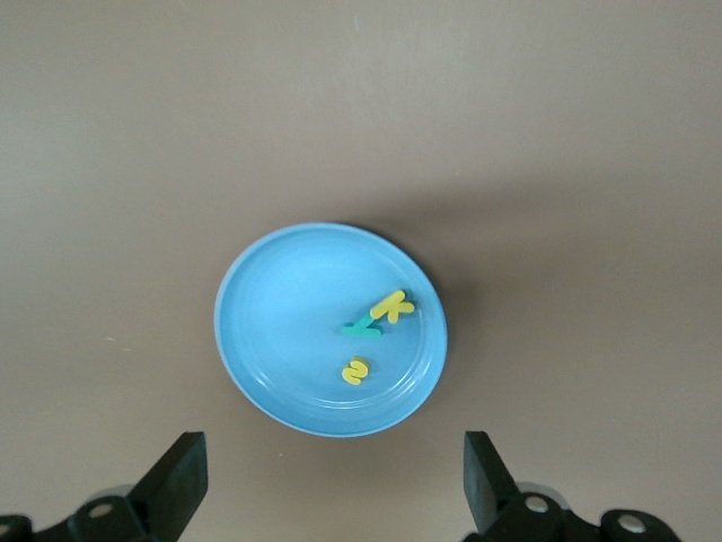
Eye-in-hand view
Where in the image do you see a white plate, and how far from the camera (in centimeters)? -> white plate not found
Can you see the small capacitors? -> nope
